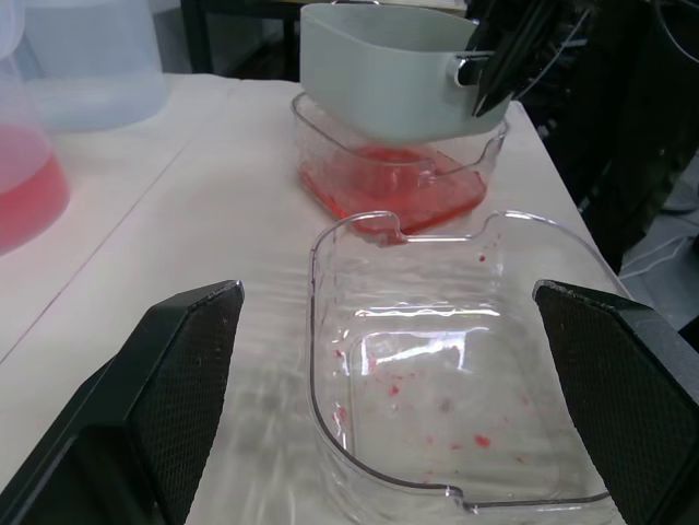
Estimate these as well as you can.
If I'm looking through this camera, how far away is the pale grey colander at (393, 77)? 26.3 centimetres
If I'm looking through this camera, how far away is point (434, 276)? 30.7 centimetres
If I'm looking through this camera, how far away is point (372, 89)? 27.2 centimetres
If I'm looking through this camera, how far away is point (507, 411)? 23.4 centimetres
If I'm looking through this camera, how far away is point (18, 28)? 28.5 centimetres
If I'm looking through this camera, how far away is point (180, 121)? 50.1 centimetres
